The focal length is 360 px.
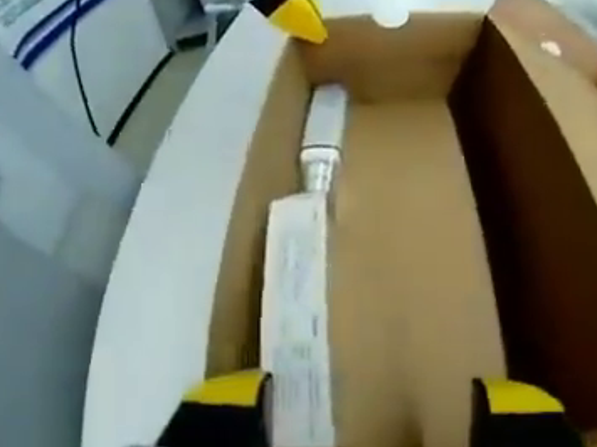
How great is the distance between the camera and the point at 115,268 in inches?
10.26

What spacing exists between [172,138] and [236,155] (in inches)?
3.49

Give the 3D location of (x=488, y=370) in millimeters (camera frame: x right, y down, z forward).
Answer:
(98, 81, 159)

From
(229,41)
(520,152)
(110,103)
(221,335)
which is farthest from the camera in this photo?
(110,103)

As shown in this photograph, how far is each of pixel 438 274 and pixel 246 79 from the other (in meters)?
0.298

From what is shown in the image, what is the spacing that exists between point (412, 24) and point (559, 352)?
25.0cm

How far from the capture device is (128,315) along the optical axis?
0.233 m

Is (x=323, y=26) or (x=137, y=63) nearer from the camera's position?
(x=323, y=26)

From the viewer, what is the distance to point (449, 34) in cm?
23.5

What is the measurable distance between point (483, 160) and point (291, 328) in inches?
7.60

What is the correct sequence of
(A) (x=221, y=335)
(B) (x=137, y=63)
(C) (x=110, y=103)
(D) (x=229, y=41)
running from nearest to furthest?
(A) (x=221, y=335)
(D) (x=229, y=41)
(C) (x=110, y=103)
(B) (x=137, y=63)

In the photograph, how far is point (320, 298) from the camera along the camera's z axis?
141 mm

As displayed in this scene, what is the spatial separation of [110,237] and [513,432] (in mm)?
318

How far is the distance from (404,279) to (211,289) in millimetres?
125

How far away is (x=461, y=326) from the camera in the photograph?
0.176 m

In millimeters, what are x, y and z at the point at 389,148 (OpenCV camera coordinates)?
(68, -57, 261)

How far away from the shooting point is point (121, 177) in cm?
30.5

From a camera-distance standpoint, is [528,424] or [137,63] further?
[137,63]

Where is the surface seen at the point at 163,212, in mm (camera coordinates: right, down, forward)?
(-113, -8, 282)

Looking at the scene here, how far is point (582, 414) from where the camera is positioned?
0.329 feet

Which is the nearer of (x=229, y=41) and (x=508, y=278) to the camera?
(x=508, y=278)

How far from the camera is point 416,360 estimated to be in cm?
17.3

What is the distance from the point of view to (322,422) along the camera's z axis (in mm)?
113
